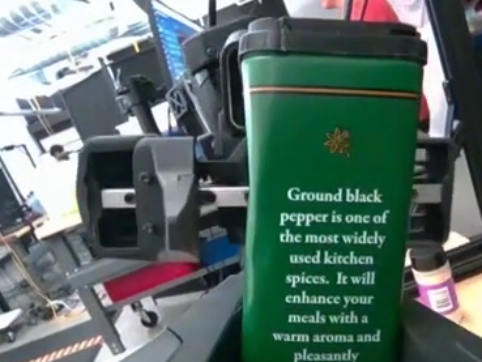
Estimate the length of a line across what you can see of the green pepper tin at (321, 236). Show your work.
Actual size ≈ 2.7 cm
Endpoints: (247, 236), (408, 236)
Size in pixels = 408 - 247 = 161 px
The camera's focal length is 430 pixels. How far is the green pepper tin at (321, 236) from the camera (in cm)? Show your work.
Distance from the camera = focal length × actual size / size in pixels = 430 × 2.7 / 161 = 7.2 cm
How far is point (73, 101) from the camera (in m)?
2.668
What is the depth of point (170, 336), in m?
0.071
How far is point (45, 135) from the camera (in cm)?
461.3
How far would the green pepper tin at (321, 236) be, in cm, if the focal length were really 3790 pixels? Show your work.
Distance from the camera = focal length × actual size / size in pixels = 3790 × 2.7 / 161 = 63.6 cm
